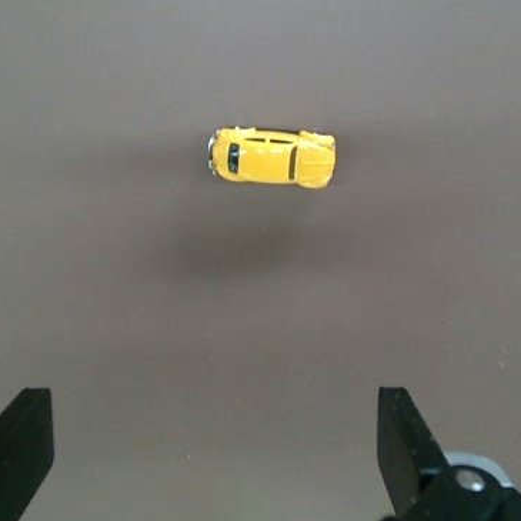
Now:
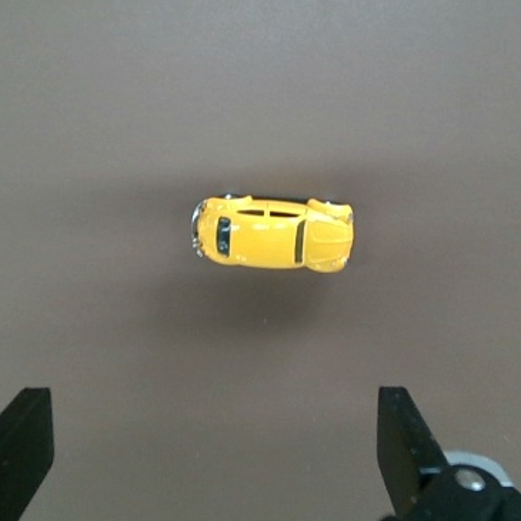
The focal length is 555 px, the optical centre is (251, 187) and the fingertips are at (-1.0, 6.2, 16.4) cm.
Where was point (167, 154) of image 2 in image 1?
[187, 96]
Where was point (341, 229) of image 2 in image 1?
[325, 154]
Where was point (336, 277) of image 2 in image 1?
[321, 193]
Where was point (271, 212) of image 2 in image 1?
[270, 139]
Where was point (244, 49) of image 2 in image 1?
[251, 9]
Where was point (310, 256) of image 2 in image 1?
[300, 174]
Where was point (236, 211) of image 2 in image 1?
[243, 139]
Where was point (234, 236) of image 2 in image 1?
[242, 158]
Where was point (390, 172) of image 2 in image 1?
[366, 110]
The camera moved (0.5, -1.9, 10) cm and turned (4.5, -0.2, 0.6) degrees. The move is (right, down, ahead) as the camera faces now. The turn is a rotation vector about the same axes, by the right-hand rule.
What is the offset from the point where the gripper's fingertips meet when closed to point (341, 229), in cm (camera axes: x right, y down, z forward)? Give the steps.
Same point in image 1: (325, 154)
Lens distortion: small
With the camera's turn undone = (325, 154) rotated by (-4.5, 0.2, -0.6) degrees = (327, 197)
Disparity in y = 197 − 229 = -32 px
Pixels from centre = 197 − 187 = 10 px
Depth = (focal length × move down − pixels from centre × move ahead) ÷ disparity = (555 × (-1.9) − 10 × 10) ÷ (-32) = (-1054.5 − 100) ÷ (-32) = -1154.5 ÷ (-32) = 36.1 cm
Right of the camera = (x − centre x) × depth ÷ focal length = (341 − 251) × 36.1 ÷ 555 = 5.9 cm
Down from the camera = (y − centre y) × depth ÷ focal length = (229 − 187) × 36.1 ÷ 555 = 2.7 cm
Offset = (right, down, depth) − fingertips = (5.9, 2.7, 36.1) − (-1.0, 6.2, 16.4) = (6.9, -3.5, 19.7) cm
Between the fingers? no
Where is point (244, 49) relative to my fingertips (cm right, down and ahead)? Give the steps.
Same point in image 1: (251, 9)
Lens distortion: small
With the camera's turn undone = (251, 9) rotated by (-4.5, 0.2, -0.6) degrees = (251, 56)
Disparity in x = 251 − 244 = 7 px, too small to triangulate
Depth ≈ 36.4 cm
Right of the camera = (x − centre x) × depth ÷ focal length = (244 − 251) × 36.4 ÷ 555 = -0.5 cm
Down from the camera = (y − centre y) × depth ÷ focal length = (49 − 187) × 36.4 ÷ 555 = -9.1 cm
Offset = (right, down, depth) − fingertips = (-0.5, -9.1, 36.4) − (-1.0, 6.2, 16.4) = (0.5, -15.3, 20.0) cm
Between the fingers? no
